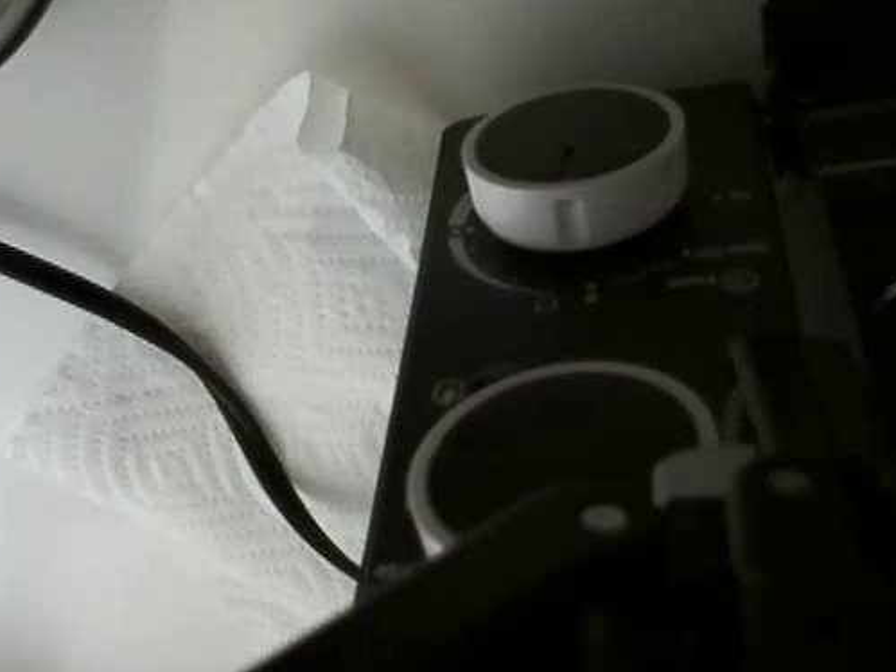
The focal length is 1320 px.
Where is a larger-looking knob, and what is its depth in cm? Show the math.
Position in the image: (573, 160)
Edge pixels: (469, 190), (686, 150)
Span in pixels = sqrt((686 - 469)^2 + (190 - 150)^2) = 221 px
Actual span: about 4.0 cm
Distance = focal length * actual span / span in pixels = 1320 * 4.0 / 221 = 23.9 cm
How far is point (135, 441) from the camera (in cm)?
36.8
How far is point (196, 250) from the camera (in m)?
0.34
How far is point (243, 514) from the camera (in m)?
0.38
